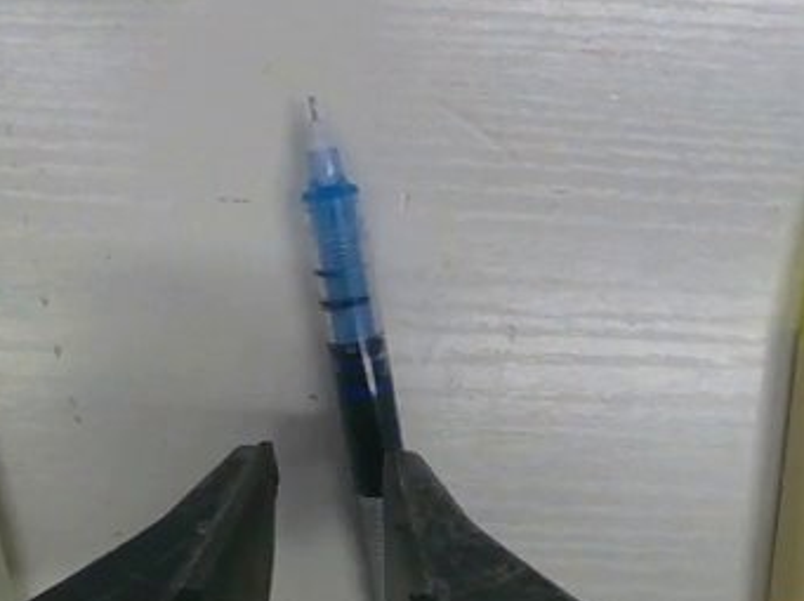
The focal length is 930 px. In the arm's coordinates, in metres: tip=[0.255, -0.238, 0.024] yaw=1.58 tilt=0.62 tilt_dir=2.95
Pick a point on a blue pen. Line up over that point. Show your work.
Blue pen: pixel (359, 347)
Where the gripper would land: (319, 441)
Offset right in the picture ≈ 0.006 m
Offset up in the picture ≈ 0.019 m
Picture right, in the arm's axes = (cos(yaw), sin(yaw)) = (cos(1.58), sin(1.58)) = (-0.009, 1.000)
Picture up, in the arm's axes = (-sin(yaw), cos(yaw)) = (-1.000, -0.009)
Move = offset right * picture right + offset up * picture up = 0.006 * (-0.009, 1.000) + 0.019 * (-1.000, -0.009) = (-0.019, 0.006) m
Goal = tip + move = (0.255, -0.238) + (-0.019, 0.006) = (0.236, -0.232) m
Length of the move = sqrt((-0.019)^2 + 0.006^2) = 0.01992 m
Lined up before the move (within 0.02 m)? 0.01992 < 0.02, so yes
